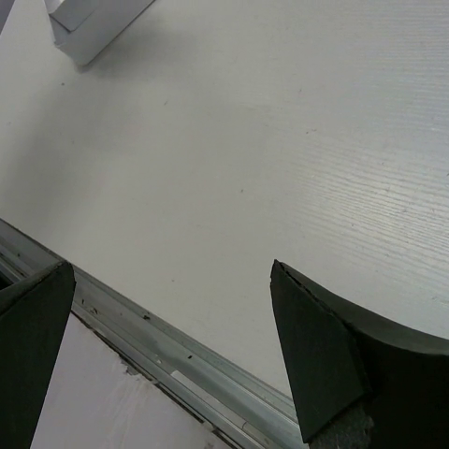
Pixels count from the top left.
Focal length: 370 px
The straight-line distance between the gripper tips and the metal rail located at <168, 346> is 20.0 cm.
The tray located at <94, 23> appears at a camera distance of 44.4 cm.
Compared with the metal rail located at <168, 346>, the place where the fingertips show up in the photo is higher.
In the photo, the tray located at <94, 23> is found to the left of the gripper.
